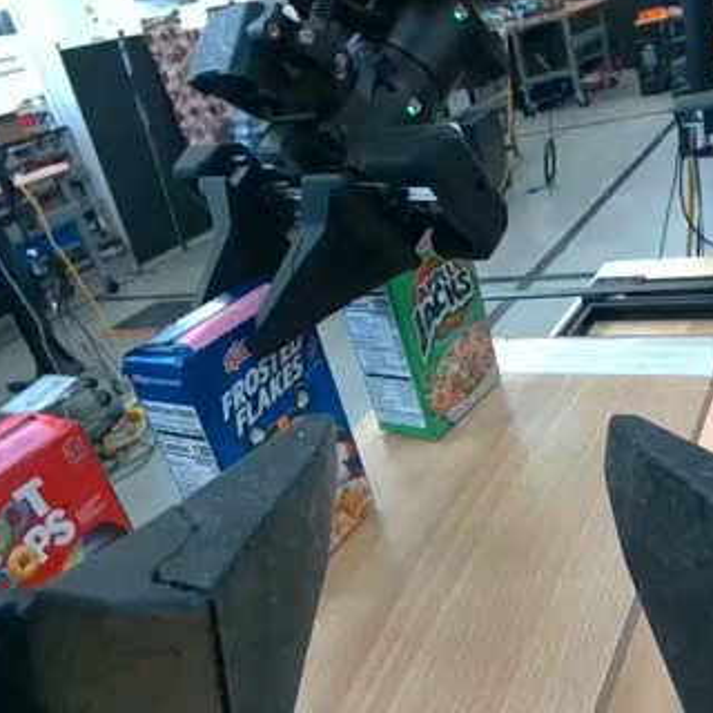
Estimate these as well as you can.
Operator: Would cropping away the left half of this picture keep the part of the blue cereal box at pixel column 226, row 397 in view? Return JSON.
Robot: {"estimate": "no"}
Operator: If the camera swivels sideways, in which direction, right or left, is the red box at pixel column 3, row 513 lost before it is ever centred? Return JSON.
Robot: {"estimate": "right"}
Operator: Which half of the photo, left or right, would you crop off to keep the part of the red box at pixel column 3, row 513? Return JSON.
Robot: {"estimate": "right"}
